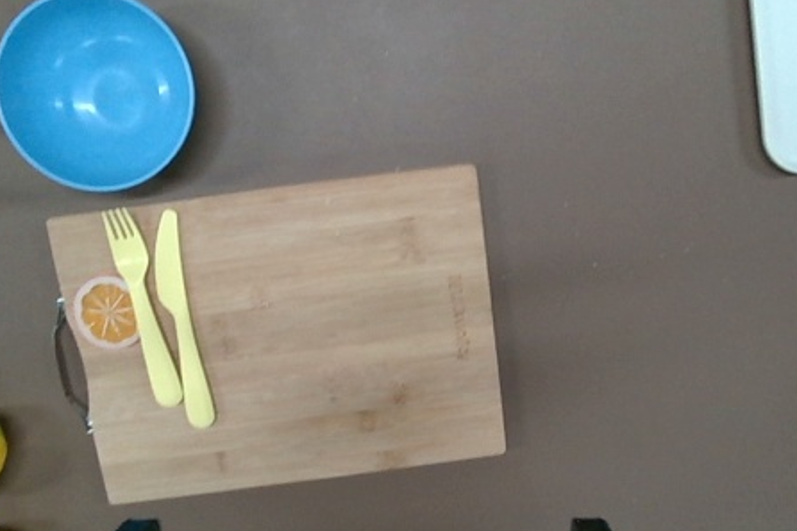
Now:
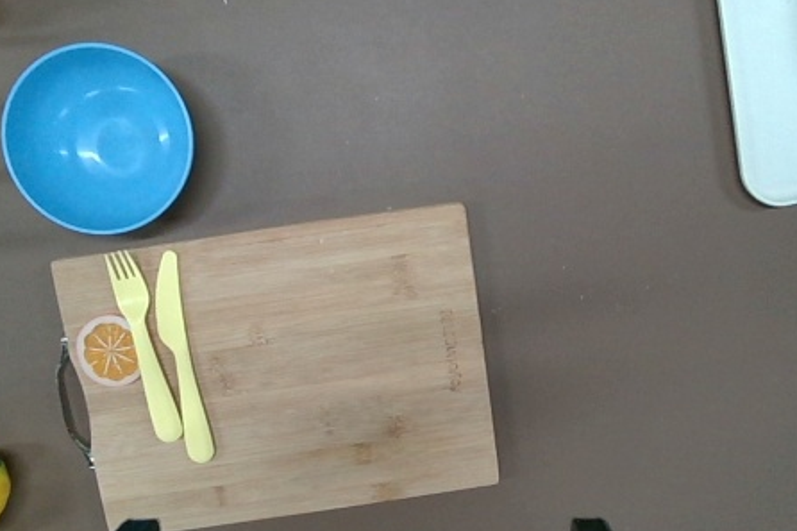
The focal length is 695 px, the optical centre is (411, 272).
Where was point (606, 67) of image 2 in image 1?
[626, 24]
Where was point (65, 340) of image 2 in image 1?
[61, 301]
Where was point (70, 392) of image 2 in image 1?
[67, 354]
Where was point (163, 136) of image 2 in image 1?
[163, 89]
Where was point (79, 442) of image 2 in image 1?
[77, 405]
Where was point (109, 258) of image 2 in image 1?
[107, 216]
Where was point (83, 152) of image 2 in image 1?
[79, 105]
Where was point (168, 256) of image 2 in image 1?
[168, 215]
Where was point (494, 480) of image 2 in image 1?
[500, 449]
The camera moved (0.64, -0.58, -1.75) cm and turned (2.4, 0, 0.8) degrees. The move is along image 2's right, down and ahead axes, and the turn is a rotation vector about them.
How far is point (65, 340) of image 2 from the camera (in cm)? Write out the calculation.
Match in image 1: (61, 301)
Lens distortion: small
Corrected for the turn = (61, 301) rotated by (-2.4, 0, -0.8) degrees = (61, 335)
Disparity in y = 335 - 340 = -5 px, too small to triangulate
Depth by eye ≈ 56.2 cm
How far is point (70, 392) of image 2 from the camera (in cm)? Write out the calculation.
Match in image 1: (67, 354)
Lens distortion: small
Corrected for the turn = (67, 354) rotated by (-2.4, 0, -0.8) degrees = (66, 389)
Disparity in x = 66 - 70 = -4 px, too small to triangulate
Depth by eye ≈ 56.9 cm
